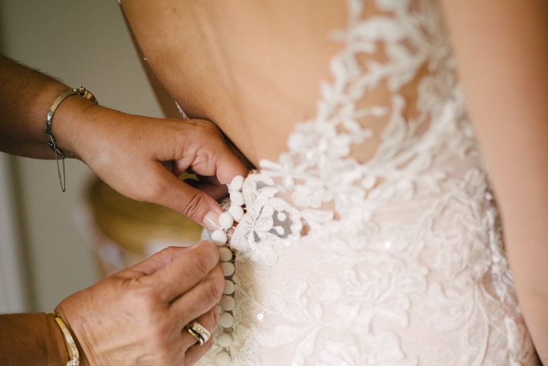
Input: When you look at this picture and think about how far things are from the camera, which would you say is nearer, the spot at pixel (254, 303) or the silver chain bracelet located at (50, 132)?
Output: the spot at pixel (254, 303)
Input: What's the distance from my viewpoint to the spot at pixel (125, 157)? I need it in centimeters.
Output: 50.1cm
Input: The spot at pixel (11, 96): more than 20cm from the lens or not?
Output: yes
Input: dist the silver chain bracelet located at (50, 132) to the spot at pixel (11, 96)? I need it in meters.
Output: 0.058m
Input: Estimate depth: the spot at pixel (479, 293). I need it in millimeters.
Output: 425mm
